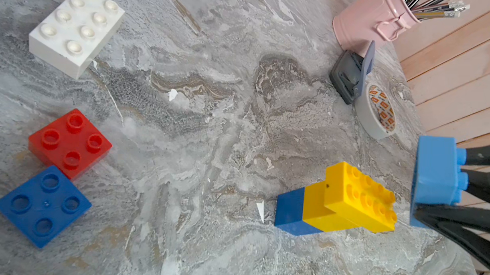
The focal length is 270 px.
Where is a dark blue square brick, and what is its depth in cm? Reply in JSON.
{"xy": [47, 203], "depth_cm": 14.9}
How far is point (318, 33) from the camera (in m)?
0.443
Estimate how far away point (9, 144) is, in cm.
16.2
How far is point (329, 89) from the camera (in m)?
0.410
